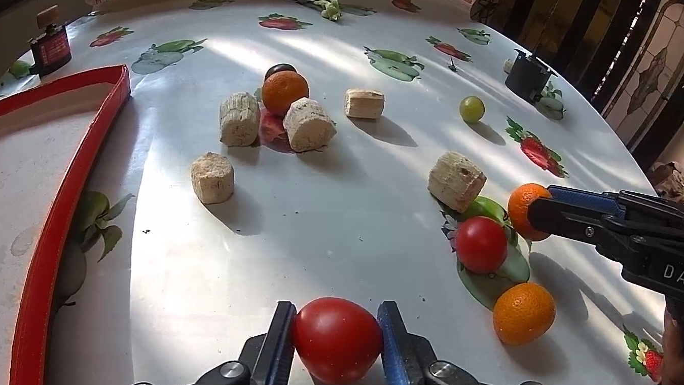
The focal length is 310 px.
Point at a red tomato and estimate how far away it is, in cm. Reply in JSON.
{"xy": [336, 344], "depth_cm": 9.9}
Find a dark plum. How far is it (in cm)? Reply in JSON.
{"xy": [278, 68], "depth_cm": 23.0}
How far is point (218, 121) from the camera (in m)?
0.211
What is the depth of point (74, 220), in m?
0.140
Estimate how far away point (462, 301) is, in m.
0.159
